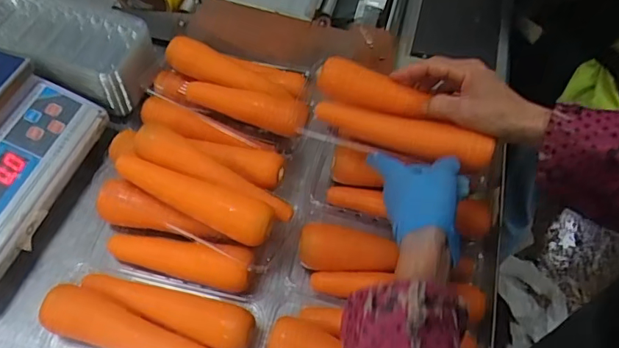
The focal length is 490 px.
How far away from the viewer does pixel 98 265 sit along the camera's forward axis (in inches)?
21.91

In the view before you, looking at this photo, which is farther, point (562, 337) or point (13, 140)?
point (13, 140)

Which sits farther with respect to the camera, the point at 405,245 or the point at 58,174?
the point at 58,174

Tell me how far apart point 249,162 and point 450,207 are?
0.263 meters

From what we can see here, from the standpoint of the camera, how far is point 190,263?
0.538 meters

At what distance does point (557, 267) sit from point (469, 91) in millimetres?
1263

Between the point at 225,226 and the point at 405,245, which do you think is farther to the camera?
the point at 225,226

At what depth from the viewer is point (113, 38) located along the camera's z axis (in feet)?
2.209

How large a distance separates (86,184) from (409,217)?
425 millimetres

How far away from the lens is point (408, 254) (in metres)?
0.408

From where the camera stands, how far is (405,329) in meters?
0.348

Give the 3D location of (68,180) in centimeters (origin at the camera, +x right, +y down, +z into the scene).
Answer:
(-30.2, 0.8, 60.3)

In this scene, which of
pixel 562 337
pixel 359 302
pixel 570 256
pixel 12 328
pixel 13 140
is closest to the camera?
pixel 562 337

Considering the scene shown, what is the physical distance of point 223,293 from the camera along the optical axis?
532mm

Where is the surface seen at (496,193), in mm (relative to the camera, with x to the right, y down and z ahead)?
(229, 24, 614)

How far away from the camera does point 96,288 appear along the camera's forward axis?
517mm

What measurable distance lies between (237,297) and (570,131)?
374 mm

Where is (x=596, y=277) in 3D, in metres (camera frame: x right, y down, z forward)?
(0.856, 0.307, 1.511)

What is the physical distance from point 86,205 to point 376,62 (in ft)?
1.420

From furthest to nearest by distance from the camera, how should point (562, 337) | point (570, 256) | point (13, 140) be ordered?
point (570, 256) > point (13, 140) > point (562, 337)

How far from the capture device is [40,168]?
577mm

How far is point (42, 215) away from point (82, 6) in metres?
0.311

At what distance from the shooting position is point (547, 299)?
1.479 meters
